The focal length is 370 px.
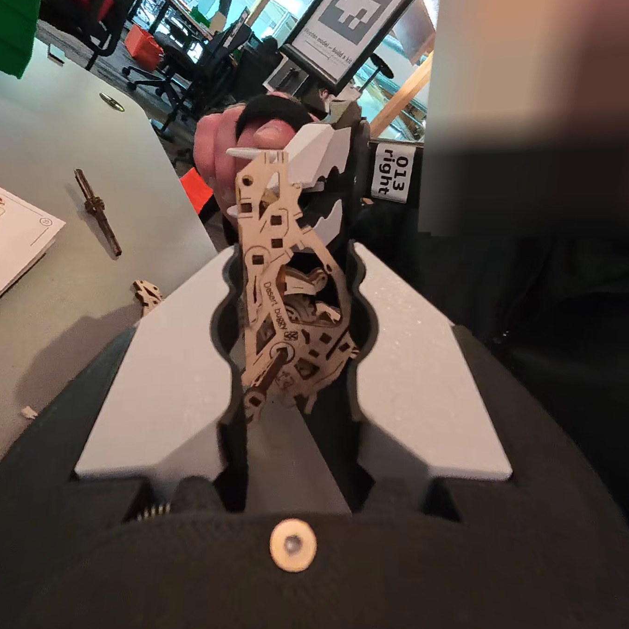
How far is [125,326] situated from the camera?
0.24 metres

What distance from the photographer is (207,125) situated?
22.8cm

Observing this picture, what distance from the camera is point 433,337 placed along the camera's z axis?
0.299 feet

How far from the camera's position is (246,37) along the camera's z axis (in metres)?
2.60

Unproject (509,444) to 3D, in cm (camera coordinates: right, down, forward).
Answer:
(3.4, 2.2, 7.0)

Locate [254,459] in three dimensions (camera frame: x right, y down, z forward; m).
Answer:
(-0.040, 0.091, 0.246)

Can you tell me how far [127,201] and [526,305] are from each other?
14.38 inches

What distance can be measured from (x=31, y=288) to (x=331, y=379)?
0.18m

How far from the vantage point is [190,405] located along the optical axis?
0.239ft

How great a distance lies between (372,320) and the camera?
0.10 meters

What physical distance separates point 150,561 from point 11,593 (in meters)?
0.02

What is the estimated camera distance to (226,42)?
2.61m

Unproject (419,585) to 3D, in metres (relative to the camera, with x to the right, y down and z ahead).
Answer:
(0.013, 0.033, 0.049)

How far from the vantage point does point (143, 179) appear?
39.8cm

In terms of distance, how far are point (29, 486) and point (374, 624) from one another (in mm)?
55

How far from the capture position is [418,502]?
69mm

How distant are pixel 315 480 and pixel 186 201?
0.34 m
